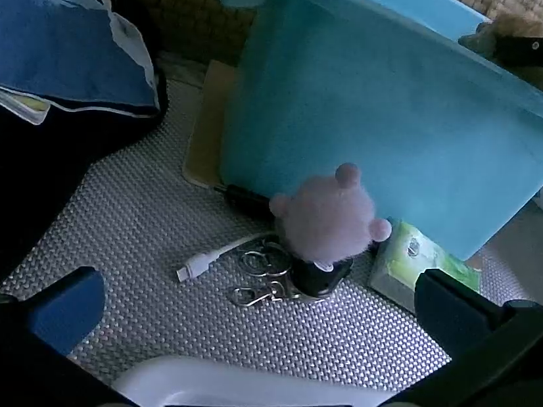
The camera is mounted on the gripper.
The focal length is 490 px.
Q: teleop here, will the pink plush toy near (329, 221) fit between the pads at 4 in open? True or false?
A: true
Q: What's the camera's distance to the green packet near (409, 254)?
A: Close to 12 in.
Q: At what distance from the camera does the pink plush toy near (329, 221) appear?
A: About 10 in from the camera.
